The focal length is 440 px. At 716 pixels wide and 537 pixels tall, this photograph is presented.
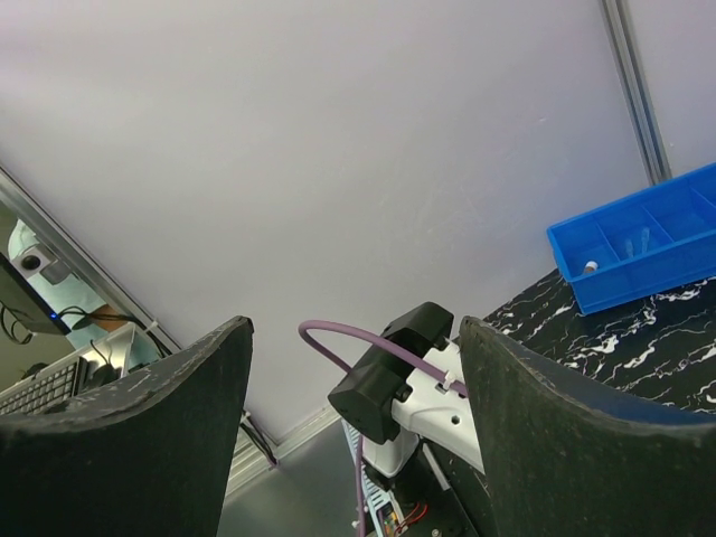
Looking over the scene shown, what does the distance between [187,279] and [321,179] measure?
0.986 feet

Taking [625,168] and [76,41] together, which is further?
[625,168]

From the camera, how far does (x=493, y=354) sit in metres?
0.11

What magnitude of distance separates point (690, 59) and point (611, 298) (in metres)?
0.43

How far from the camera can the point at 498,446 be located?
11.0 centimetres

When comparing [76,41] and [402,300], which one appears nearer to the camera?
[76,41]

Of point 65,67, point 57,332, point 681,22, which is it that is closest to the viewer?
point 57,332

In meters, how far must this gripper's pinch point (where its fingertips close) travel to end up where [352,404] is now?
0.20

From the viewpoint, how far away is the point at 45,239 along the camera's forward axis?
27.46 inches

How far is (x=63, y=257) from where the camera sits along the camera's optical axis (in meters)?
0.71

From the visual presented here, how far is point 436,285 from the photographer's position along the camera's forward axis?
2.985 ft

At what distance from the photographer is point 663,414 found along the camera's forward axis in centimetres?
6.7

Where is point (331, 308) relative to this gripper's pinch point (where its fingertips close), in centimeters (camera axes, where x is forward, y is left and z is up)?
(72.3, 5.9, -5.0)

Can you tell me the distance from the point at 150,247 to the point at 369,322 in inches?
17.13

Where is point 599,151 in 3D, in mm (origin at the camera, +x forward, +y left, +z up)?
(891, -485, 250)

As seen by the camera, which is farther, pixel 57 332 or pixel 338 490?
pixel 338 490

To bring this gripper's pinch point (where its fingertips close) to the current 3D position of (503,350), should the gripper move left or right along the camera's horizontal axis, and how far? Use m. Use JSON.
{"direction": "right", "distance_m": 0.037}

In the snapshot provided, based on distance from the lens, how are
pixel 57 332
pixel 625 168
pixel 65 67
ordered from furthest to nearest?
pixel 625 168, pixel 65 67, pixel 57 332

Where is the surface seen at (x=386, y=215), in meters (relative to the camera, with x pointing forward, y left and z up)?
(0.832, -0.045, 0.110)

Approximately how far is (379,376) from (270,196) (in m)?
0.53

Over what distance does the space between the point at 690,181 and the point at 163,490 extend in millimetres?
968

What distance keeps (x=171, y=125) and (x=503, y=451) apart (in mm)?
736

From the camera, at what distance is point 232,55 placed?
682mm

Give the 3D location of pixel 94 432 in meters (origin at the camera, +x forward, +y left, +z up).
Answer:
(0.061, 0.038, -0.023)

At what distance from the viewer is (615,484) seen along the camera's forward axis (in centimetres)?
6.1

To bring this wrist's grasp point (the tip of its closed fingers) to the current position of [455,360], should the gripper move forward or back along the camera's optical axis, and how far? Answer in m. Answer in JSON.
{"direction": "forward", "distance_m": 0.159}

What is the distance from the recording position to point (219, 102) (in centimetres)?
70.0
